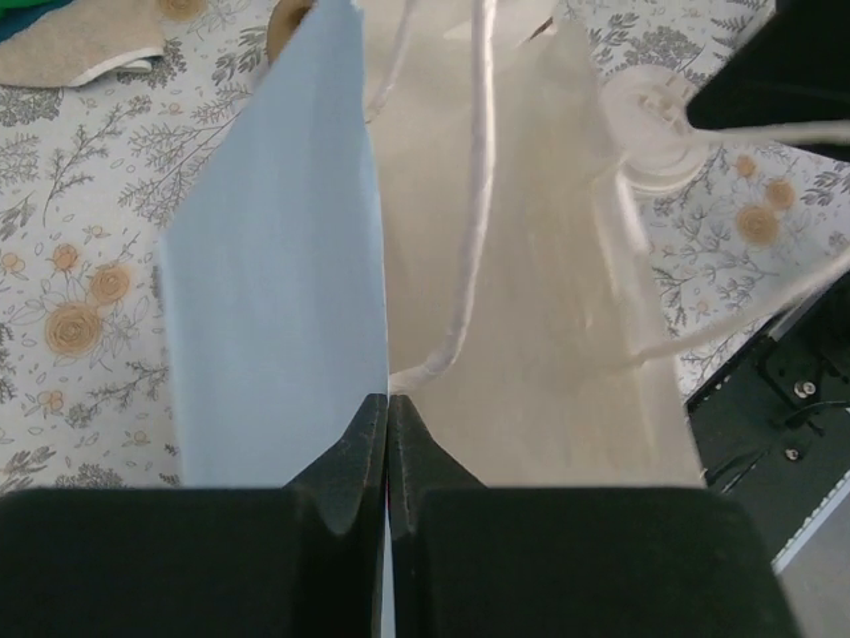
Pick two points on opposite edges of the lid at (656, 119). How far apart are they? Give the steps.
Actual size ≈ 8.6 cm
Edges: (639, 66), (679, 188)
Apparent size = √((679 - 639)² + (188 - 66)²) = 128 px
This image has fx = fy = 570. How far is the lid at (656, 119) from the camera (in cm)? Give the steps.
Depth = focal length × actual size / apparent size = 570 × 8.6 / 128 = 38.3 cm
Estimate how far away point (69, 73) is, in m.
0.433
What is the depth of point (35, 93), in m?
0.446
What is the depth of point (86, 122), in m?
0.446
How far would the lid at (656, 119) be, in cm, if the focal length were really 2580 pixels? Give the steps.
Depth = focal length × actual size / apparent size = 2580 × 8.6 / 128 = 173.3 cm
